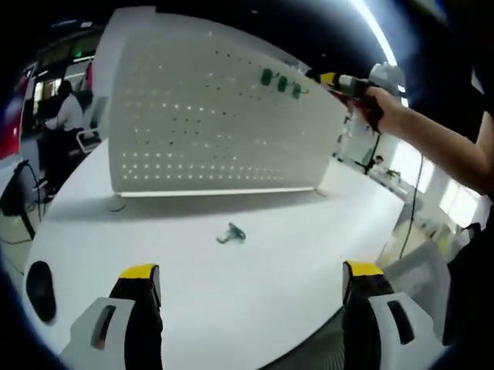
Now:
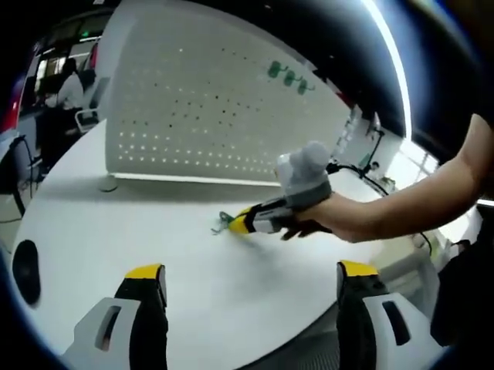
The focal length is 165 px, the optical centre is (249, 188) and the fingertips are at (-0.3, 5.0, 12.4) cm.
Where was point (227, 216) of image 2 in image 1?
[233, 227]
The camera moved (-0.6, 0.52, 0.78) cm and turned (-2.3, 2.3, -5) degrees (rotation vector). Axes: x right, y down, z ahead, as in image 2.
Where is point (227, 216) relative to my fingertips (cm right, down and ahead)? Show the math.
Same point in image 1: (233, 227)
Lens distortion: small
Corrected for the turn = (233, 227) rotated by (2.3, -2.3, 5) degrees = (223, 218)
Parallax in x = 223 − 227 = -4 px, too small to triangulate
Depth ≈ 29.9 cm
Right of the camera ≈ -4.2 cm
Down from the camera ≈ 5.2 cm
Offset = (right, down, depth) − fingertips = (-4.2, 5.2, 29.9) − (-0.3, 5.0, 12.4) = (-3.9, 0.2, 17.5) cm
Between the fingers? no
